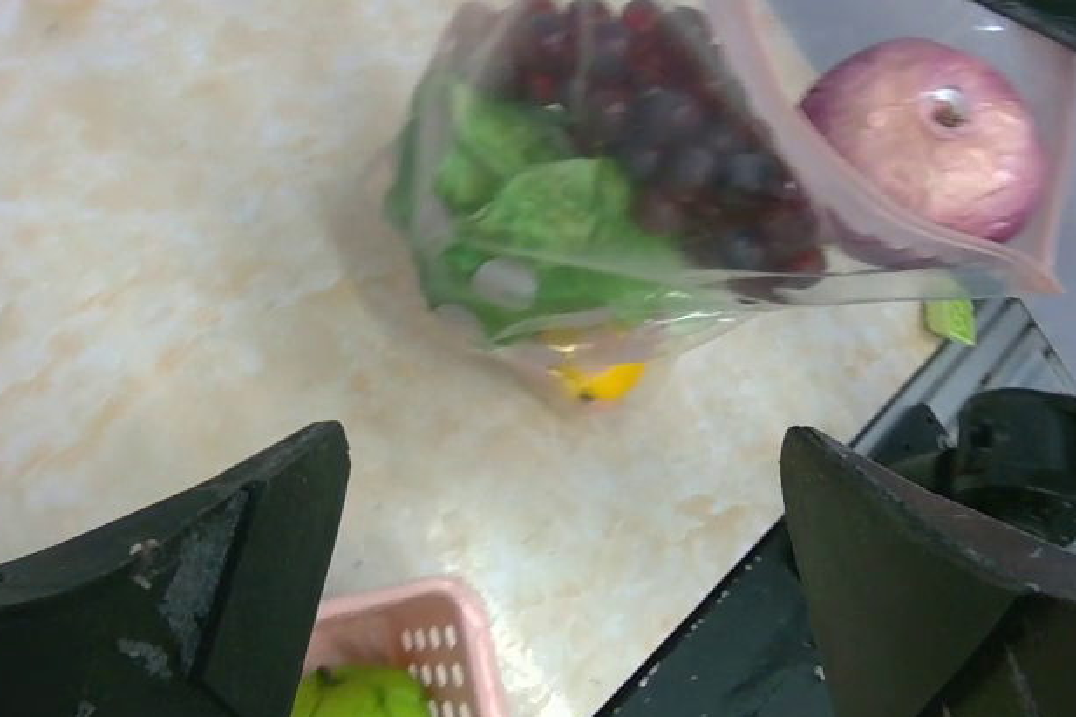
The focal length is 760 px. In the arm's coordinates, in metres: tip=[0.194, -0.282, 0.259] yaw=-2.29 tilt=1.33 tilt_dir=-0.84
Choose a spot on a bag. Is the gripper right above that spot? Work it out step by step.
Bag: pixel (656, 187)
Going straight down, the gripper lands at: (317, 585)
Offset right in the image ≈ 0.057 m
Offset up in the image ≈ 0.108 m
Image right, in the arm's axes = (cos(yaw), sin(yaw)) = (cos(-2.29), sin(-2.29)) = (-0.659, -0.752)
Image up, in the arm's axes = (-sin(yaw), cos(yaw)) = (0.752, -0.659)
Move = offset right × image right + offset up × image up = 0.057 × (-0.659, -0.752) + 0.108 × (0.752, -0.659) = (0.044, -0.114) m
Target = tip + move = (0.194, -0.282) + (0.044, -0.114) = (0.238, -0.396) m
Length of the move = √(0.044² + (-0.114)²) = 0.122 m
Lined up (within 0.02 m)? 0.122 ≥ 0.02, so no
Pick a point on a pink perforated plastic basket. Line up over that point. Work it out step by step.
Pink perforated plastic basket: pixel (414, 627)
Going straight down, the gripper lands at: (317, 585)
Offset right in the image ≈ 0.032 m
Offset up in the image ≈ -0.020 m
Image right, in the arm's axes = (cos(yaw), sin(yaw)) = (cos(-2.29), sin(-2.29)) = (-0.659, -0.752)
Image up, in the arm's axes = (-sin(yaw), cos(yaw)) = (0.752, -0.659)
Move = offset right × image right + offset up × image up = 0.032 × (-0.659, -0.752) + (-0.020) × (0.752, -0.659) = (-0.036, -0.011) m
Target = tip + move = (0.194, -0.282) + (-0.036, -0.011) = (0.158, -0.293) m
Length of the move = √((-0.036)² + (-0.011)²) = 0.038 m
Lined up before moving (within 0.02 m)? 0.038 ≥ 0.02, so no
